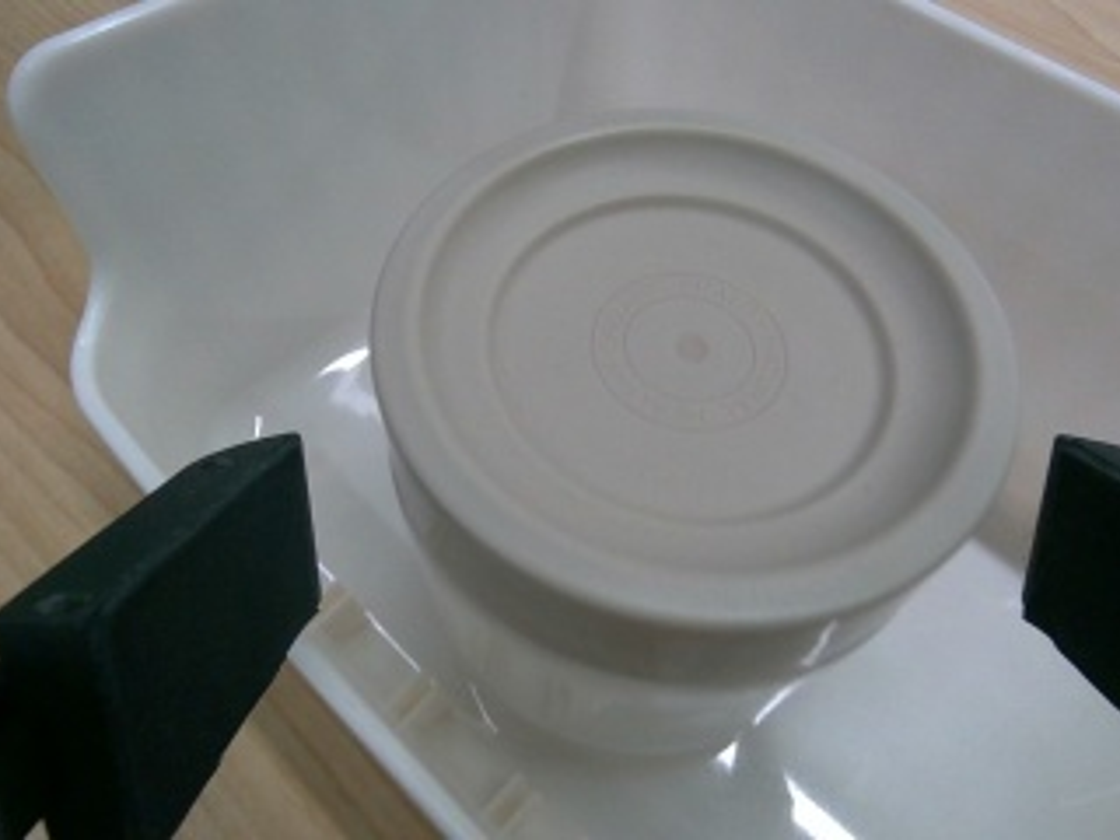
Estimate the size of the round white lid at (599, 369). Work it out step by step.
Real size ≈ 7.5 cm
Edges: (376, 369), (1013, 369)
Size in pixels = 1013 - 376 = 637 px
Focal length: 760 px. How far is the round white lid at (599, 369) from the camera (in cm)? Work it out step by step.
Distance = focal length * real size / size in pixels = 760 * 7.5 / 637 = 8.9 cm
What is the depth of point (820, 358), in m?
0.097
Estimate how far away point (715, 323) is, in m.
0.099
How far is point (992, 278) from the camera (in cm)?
15.2
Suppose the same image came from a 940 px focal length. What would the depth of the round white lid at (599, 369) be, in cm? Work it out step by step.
Distance = focal length * real size / size in pixels = 940 * 7.5 / 637 = 11.1 cm
